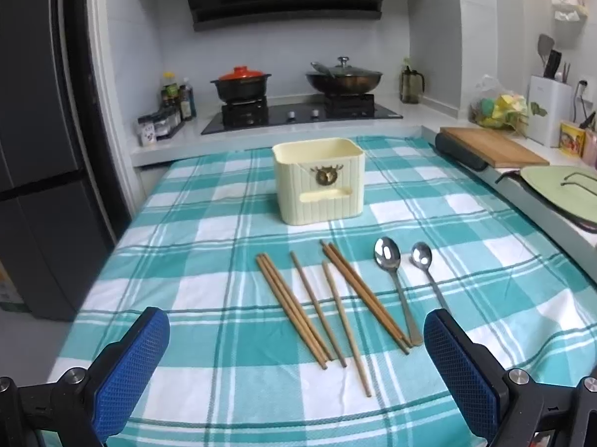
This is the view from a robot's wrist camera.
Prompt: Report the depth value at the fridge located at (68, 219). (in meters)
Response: 0.95 m.

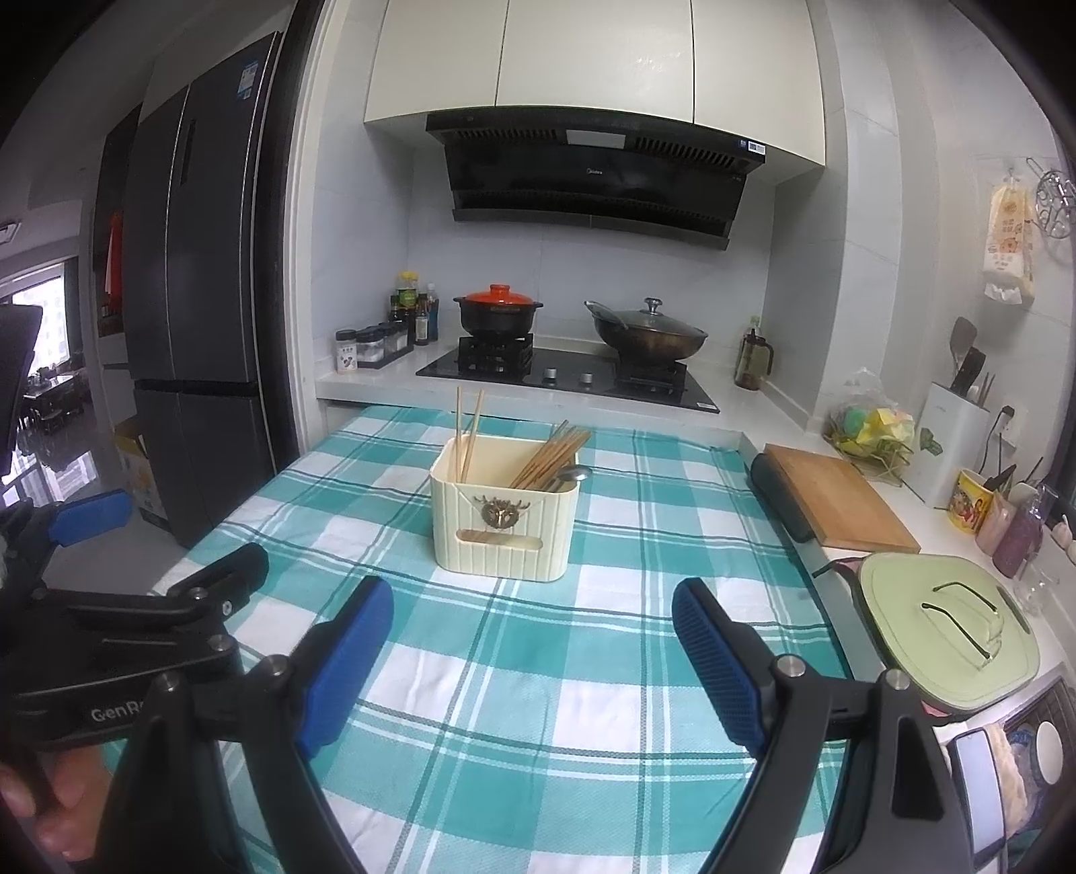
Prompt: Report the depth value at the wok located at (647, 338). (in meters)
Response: 0.95 m.

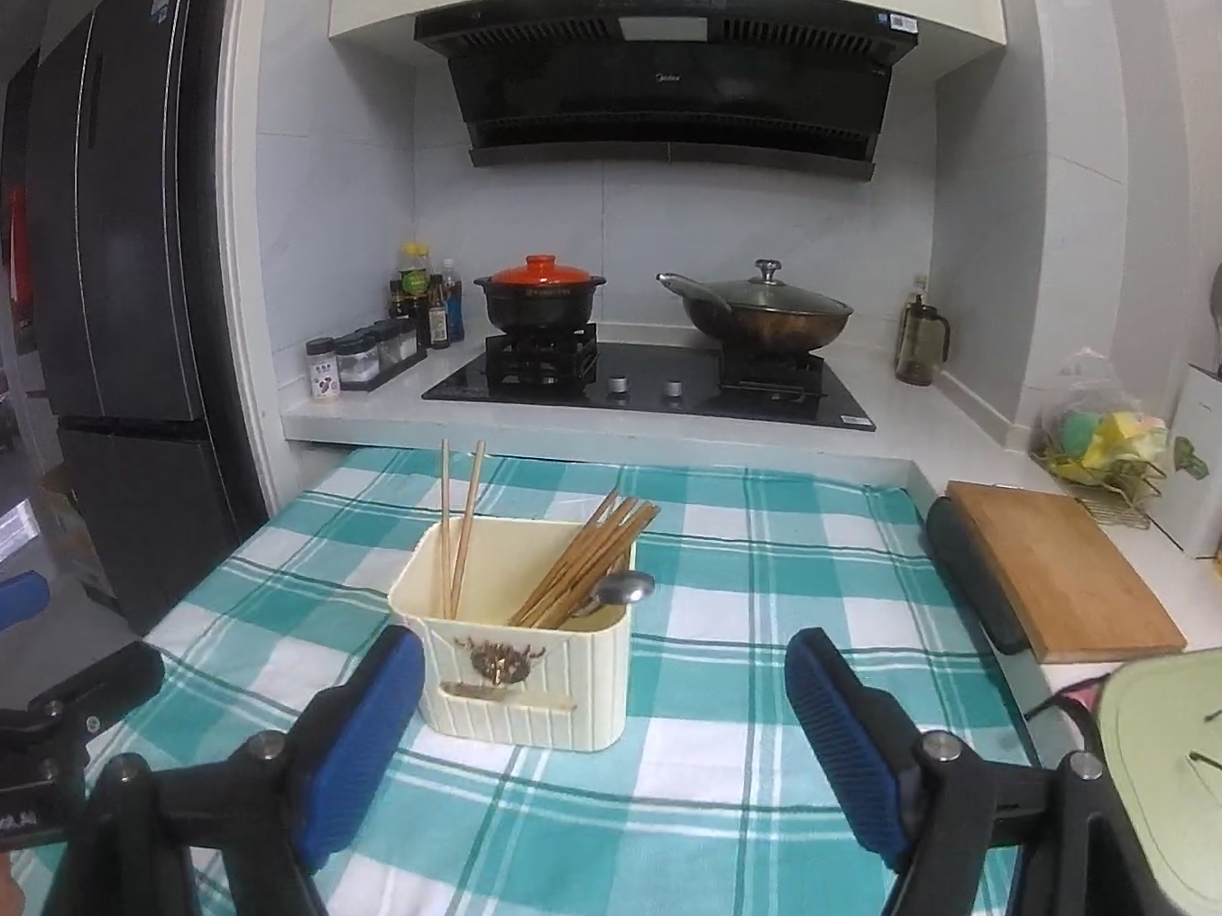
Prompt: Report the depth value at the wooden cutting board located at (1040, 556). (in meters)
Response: 0.44 m.

